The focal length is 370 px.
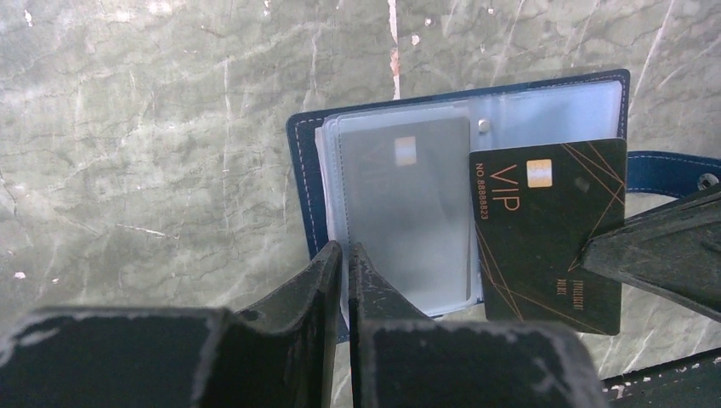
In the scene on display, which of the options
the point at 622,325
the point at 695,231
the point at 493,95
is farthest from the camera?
the point at 622,325

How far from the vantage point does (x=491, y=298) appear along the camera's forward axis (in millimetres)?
167

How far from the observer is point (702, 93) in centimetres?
19.0

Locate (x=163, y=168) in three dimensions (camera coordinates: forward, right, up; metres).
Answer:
(0.137, -0.074, 0.014)

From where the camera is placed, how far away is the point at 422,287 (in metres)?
0.165

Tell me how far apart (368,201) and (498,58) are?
8.5 cm

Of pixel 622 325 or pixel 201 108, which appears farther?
pixel 622 325

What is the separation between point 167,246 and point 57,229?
1.49 inches

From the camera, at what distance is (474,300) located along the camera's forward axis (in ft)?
0.563

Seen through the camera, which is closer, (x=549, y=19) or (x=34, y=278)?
(x=34, y=278)

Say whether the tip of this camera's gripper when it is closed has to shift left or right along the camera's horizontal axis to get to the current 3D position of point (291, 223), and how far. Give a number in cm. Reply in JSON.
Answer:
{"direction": "left", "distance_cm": 2.2}

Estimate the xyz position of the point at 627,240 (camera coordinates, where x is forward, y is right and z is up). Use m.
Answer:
(0.129, 0.095, -0.012)

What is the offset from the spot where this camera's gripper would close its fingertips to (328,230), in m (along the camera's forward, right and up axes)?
(0.004, -0.007, 0.007)

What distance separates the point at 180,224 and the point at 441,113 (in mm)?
113

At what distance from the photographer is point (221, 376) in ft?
0.111

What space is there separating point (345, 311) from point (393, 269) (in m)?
0.028

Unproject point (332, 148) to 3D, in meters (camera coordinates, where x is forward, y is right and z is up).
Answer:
(0.142, -0.010, 0.022)

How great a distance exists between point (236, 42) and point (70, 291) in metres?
0.114

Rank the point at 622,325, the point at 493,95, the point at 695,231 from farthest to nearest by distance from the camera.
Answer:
the point at 622,325 > the point at 493,95 > the point at 695,231

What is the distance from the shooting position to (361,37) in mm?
144

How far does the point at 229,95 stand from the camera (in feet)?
0.450

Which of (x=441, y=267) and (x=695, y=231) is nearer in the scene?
(x=695, y=231)

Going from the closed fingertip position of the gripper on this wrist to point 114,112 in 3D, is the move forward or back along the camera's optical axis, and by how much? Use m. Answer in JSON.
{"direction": "back", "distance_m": 0.020}

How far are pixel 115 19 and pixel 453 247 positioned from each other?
154 mm

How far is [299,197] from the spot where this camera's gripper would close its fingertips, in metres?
0.028

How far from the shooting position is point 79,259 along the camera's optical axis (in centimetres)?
13.7

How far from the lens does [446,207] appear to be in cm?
15.7
